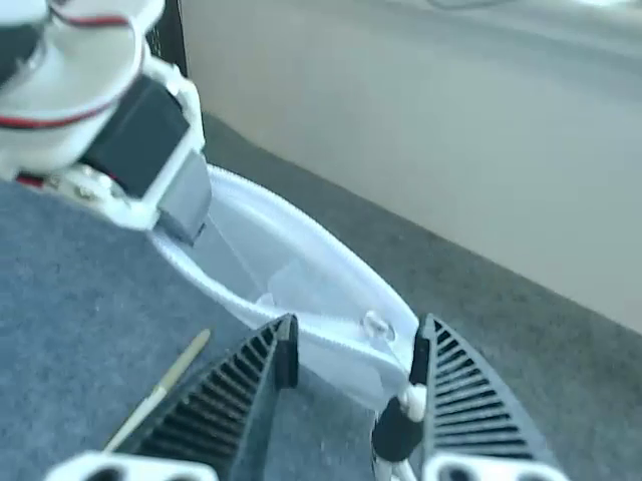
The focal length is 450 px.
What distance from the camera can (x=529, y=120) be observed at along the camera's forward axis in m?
0.393

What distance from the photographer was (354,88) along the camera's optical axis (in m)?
0.488

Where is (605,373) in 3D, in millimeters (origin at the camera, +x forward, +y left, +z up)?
(386, -232, -113)

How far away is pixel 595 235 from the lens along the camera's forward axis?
0.421 meters

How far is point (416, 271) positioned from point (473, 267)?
6.3 cm

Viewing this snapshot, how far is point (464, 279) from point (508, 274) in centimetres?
5.0

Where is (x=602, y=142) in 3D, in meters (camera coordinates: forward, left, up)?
(0.367, -0.218, 0.080)

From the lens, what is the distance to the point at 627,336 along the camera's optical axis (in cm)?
42.1

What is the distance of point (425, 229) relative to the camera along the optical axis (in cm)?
52.4

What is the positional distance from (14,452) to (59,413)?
0.035 meters

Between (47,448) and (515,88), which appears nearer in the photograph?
(47,448)

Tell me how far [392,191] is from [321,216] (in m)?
0.094

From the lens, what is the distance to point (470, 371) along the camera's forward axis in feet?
0.330

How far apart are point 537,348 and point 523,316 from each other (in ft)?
0.122

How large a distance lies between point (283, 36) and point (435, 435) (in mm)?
506

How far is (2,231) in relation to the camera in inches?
18.27

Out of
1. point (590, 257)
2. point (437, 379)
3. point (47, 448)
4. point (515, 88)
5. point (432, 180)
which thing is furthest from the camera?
point (432, 180)

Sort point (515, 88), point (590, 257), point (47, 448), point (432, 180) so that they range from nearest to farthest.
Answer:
point (47, 448)
point (515, 88)
point (590, 257)
point (432, 180)

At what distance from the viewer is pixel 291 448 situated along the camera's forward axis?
1.029 ft

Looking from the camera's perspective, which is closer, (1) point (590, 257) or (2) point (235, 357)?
(2) point (235, 357)

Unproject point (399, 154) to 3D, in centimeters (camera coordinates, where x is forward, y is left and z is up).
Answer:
(50.5, -7.5, 9.6)

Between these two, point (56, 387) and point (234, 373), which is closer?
point (234, 373)

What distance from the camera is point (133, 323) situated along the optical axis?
1.268 feet
